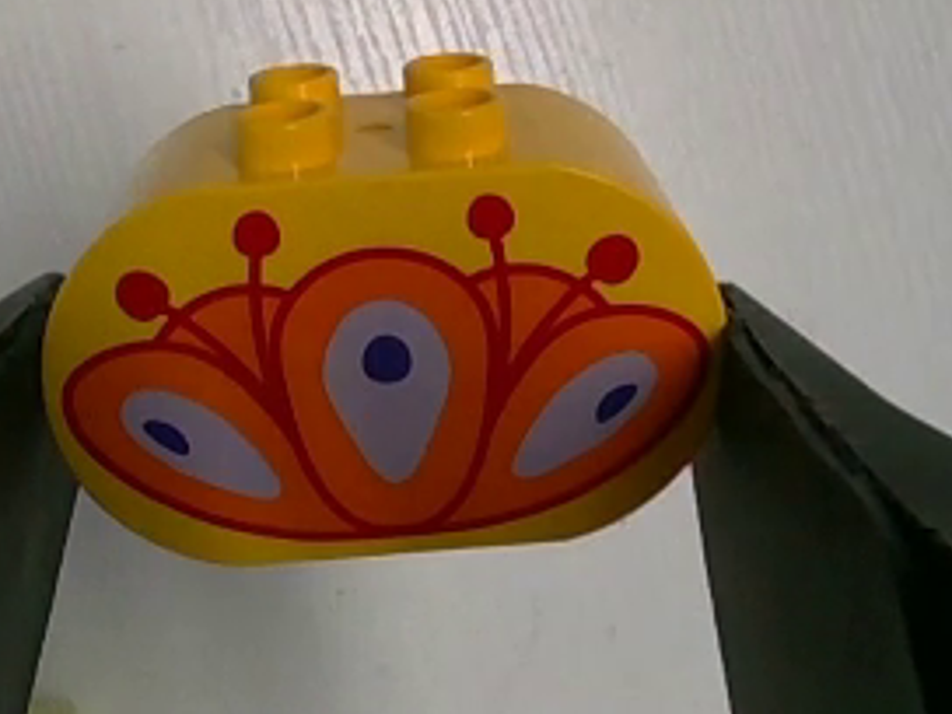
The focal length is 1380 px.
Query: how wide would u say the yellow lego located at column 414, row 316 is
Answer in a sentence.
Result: The span of the yellow lego located at column 414, row 316 from edge to edge is 6.0 centimetres.
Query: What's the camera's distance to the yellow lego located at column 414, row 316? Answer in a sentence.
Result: The yellow lego located at column 414, row 316 has a depth from the camera of 12.3 centimetres.
